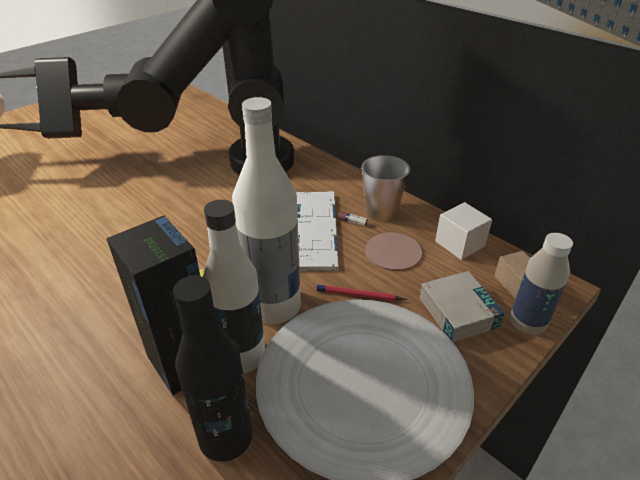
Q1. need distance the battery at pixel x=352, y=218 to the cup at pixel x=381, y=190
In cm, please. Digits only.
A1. 7.3

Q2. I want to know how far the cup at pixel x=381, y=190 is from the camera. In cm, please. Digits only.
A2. 81.6

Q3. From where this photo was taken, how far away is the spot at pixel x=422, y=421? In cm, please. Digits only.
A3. 57.4

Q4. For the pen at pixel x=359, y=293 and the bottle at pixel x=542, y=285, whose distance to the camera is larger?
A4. pen

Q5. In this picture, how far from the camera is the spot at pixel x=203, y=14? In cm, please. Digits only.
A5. 80.2

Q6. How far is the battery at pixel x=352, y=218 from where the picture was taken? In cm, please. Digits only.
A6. 85.6

